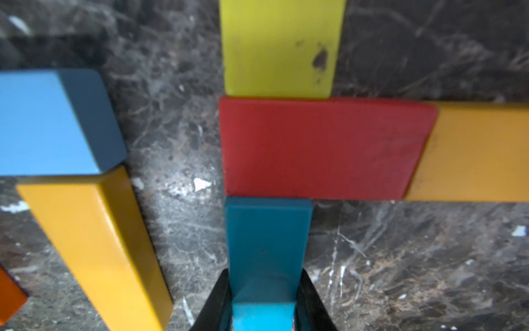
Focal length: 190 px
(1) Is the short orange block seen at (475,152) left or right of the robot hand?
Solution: right
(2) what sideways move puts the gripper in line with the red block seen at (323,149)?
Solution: right 18 millimeters
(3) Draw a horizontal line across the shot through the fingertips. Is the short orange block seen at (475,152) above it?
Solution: yes
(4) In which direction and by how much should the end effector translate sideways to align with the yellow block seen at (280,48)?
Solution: right 4 millimeters
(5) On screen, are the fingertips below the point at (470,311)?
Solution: no
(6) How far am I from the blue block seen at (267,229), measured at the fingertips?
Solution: 42 millimeters
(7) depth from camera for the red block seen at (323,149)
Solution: 57 millimeters
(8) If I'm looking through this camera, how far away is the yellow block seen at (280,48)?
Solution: 46 millimeters
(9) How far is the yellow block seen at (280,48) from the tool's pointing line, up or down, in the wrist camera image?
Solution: up 92 millimeters
